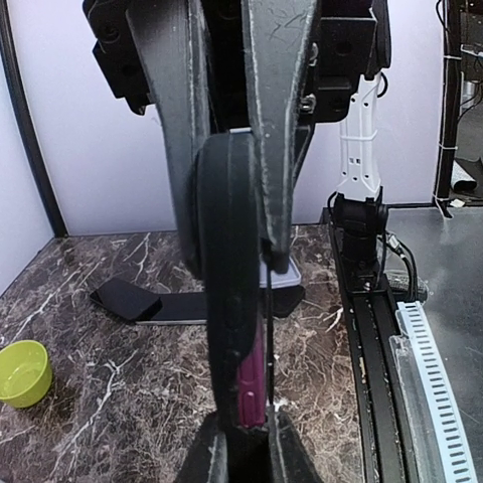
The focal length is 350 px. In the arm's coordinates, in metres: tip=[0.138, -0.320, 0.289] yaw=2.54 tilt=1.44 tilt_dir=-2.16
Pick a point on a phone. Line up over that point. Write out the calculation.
Phone: at (254, 387)
Where the gripper would land: (247, 426)
Gap right in the image ≈ 0.005 m
Gap up in the image ≈ -0.007 m (measured parallel to the ground, though from here the point appears above the landing spot)
Image right, in the arm's axes = (cos(yaw), sin(yaw)) = (cos(2.54), sin(2.54)) = (-0.824, 0.566)
Image up, in the arm's axes = (-sin(yaw), cos(yaw)) = (-0.566, -0.824)
Move = gap right × image right + gap up × image up = 0.005 × (-0.824, 0.566) + (-0.007) × (-0.566, -0.824) = (0.000, 0.009) m
New position = tip + move = (0.138, -0.320) + (0.000, 0.009) = (0.138, -0.311) m
Distance to move = √(0.000² + 0.009²) = 0.009 m
Lined up to begin with (within 0.02 m)? 0.009 < 0.02, so yes
